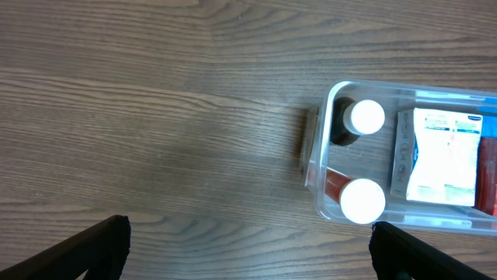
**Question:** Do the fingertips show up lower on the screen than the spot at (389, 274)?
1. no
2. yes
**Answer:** 1.

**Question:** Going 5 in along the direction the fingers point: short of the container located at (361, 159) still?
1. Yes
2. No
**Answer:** 1.

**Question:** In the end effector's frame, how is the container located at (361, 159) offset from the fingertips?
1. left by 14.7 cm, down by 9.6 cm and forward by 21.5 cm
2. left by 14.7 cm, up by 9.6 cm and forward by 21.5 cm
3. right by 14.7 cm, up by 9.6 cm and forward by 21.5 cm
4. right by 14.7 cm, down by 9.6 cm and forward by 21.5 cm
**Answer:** 4.

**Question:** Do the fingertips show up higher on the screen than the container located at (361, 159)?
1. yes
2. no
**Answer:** 2.

